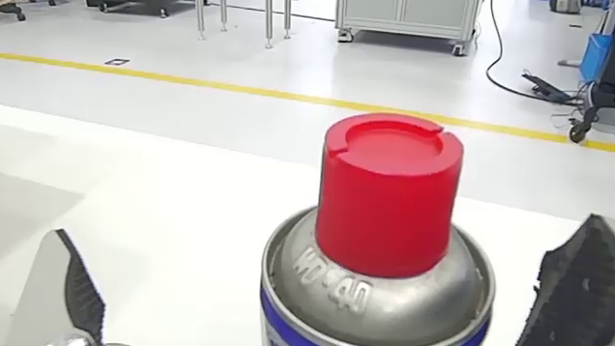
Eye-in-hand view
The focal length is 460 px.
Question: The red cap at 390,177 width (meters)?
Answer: 0.031 metres

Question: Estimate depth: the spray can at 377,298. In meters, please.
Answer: 0.110 metres

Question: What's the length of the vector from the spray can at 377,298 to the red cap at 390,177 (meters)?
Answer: 0.030 metres

